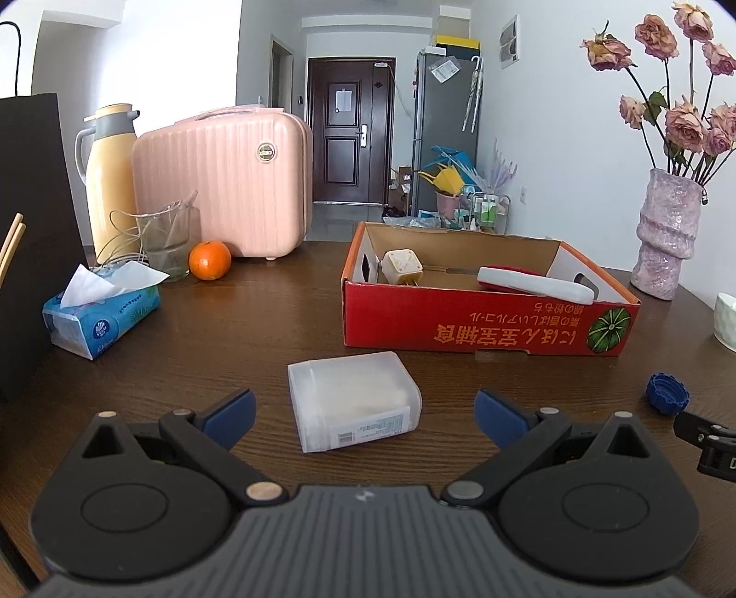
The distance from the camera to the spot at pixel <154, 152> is 44.0 centimeters.
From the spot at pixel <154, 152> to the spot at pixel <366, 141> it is 442.2 centimeters.
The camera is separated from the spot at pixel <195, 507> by 5.0 centimeters.
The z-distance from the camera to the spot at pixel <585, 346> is 32.1 centimeters.
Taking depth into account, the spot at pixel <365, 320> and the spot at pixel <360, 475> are 15.0 centimeters apart.
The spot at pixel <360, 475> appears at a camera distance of 20.7 centimeters.
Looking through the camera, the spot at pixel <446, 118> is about 264.8 centimeters away.
